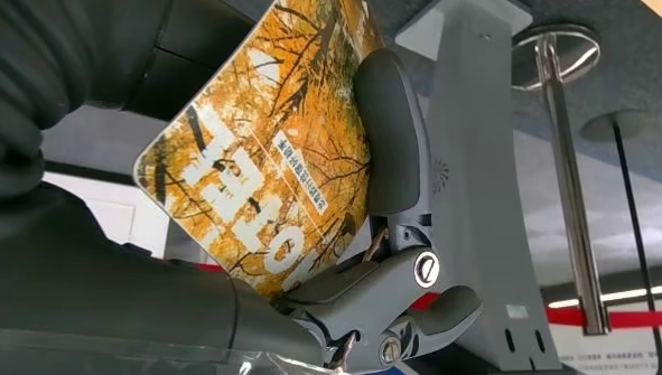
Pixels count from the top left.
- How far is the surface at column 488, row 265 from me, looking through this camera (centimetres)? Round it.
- About 104 cm from the camera.
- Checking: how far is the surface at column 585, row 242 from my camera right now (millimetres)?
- Approximately 1298 mm.
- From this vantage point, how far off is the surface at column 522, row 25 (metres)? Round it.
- 1.36 m or so.
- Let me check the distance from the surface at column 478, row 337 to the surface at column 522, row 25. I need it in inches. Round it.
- They're about 36 in apart.
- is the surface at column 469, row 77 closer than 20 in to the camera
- no
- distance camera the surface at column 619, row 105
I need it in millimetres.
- 1763 mm or so.
